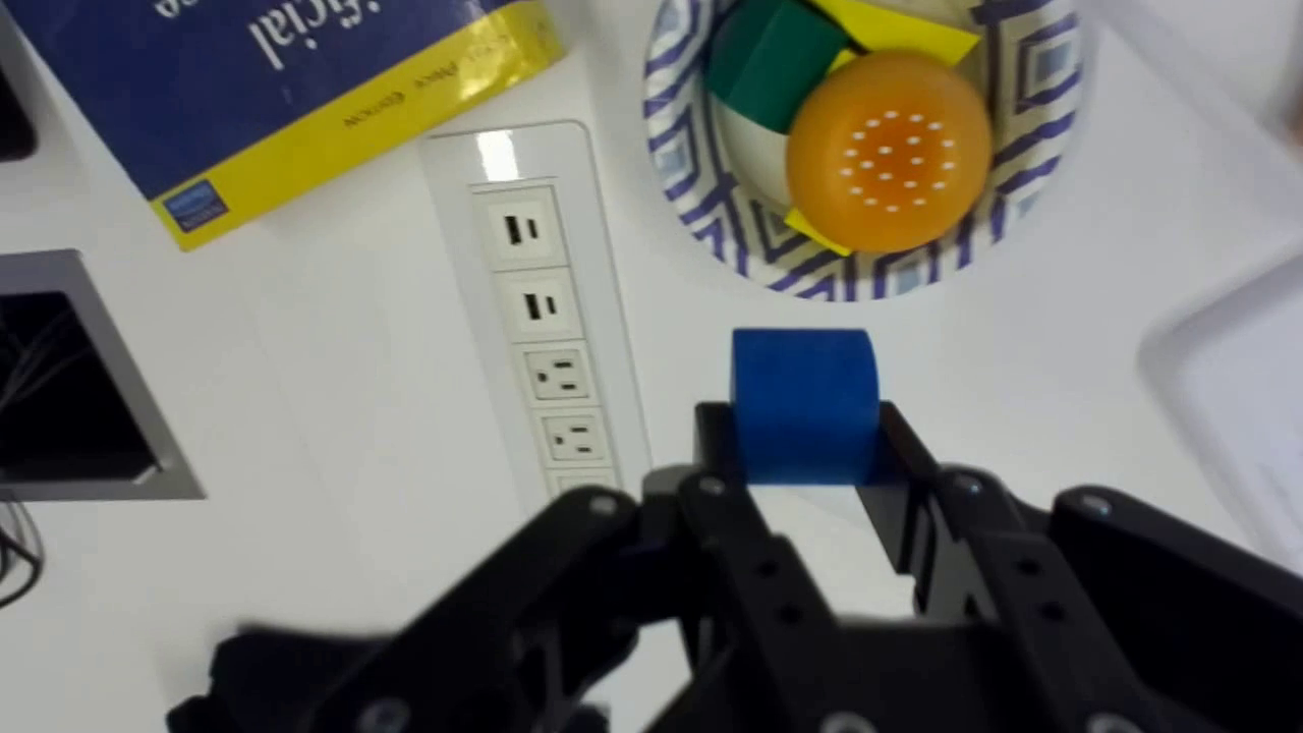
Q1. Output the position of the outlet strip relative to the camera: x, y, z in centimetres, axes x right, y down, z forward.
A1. (-6.3, -8.4, 32.5)

